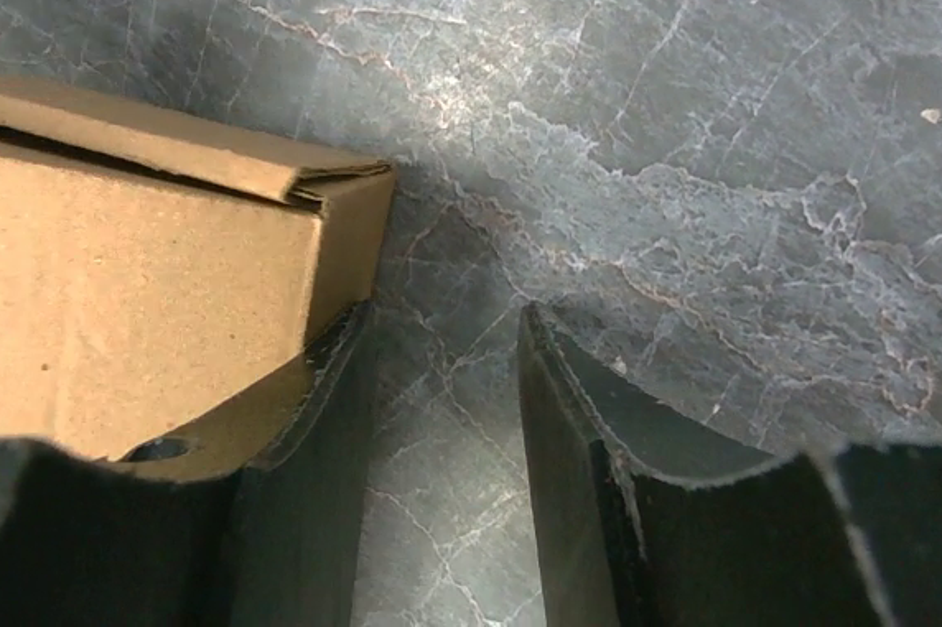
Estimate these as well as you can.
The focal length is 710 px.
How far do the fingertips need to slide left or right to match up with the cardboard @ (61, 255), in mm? Roughly 66 millimetres left.
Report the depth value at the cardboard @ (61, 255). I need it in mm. Looks like 123 millimetres.
